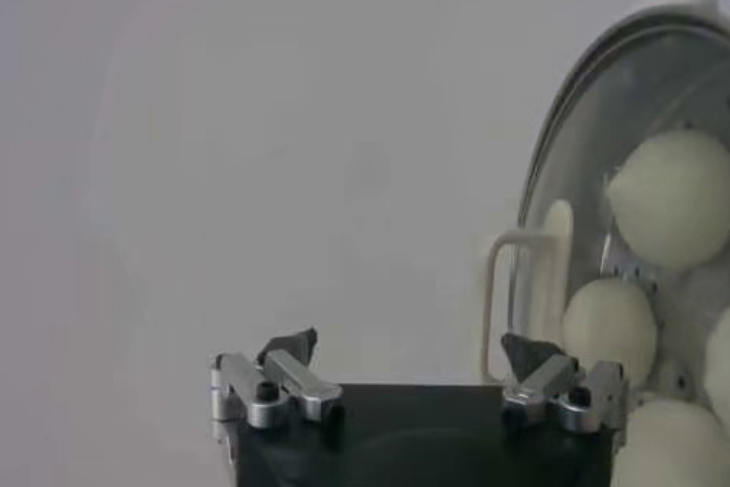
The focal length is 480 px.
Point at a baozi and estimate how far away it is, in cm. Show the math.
Position in the image: (673, 196)
Opposite edges: (654, 136), (701, 263)
Span in pixels = √((701 - 654)² + (263 - 136)²) = 135 px
Real span ≈ 7.7 cm
Depth = focal length · real span / span in pixels = 480 · 7.7 / 135 = 27.4 cm
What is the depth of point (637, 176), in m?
0.27
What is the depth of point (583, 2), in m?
0.56
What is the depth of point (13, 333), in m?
0.55
